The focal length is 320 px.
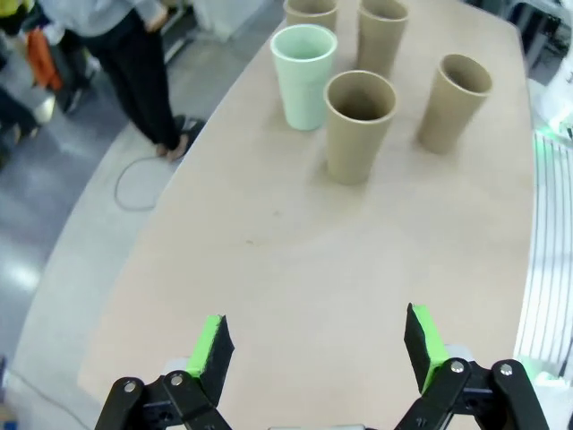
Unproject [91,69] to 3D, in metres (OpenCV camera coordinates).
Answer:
(-1.461, -1.130, 1.924)

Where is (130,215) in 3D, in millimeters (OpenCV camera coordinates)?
(-805, -28, 1531)

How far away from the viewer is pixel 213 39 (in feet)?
6.71

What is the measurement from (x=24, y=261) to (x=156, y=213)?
1.71 metres

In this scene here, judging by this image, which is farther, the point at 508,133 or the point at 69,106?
the point at 69,106

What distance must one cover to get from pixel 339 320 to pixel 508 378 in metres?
0.35

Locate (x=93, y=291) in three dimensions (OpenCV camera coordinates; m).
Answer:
(-0.964, 0.351, 1.388)

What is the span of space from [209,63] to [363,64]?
1.72 metres

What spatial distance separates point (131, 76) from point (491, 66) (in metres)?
1.18

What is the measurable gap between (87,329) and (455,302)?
157.5 centimetres

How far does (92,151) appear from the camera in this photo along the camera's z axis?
173.0cm

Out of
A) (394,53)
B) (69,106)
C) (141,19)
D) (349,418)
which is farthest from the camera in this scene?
(69,106)

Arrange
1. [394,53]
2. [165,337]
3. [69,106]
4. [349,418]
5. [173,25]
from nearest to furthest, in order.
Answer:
[349,418], [165,337], [394,53], [69,106], [173,25]

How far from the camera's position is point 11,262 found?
1.49 metres

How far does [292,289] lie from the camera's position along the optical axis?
0.43 metres

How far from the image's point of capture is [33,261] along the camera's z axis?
1476 mm

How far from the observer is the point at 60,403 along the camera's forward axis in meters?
1.16

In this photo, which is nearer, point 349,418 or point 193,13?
point 349,418

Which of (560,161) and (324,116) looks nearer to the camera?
(324,116)

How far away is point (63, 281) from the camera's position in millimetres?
1418

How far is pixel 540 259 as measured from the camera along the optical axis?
0.56 meters

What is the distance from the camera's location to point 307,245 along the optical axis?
1.496ft

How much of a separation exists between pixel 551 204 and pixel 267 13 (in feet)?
7.62
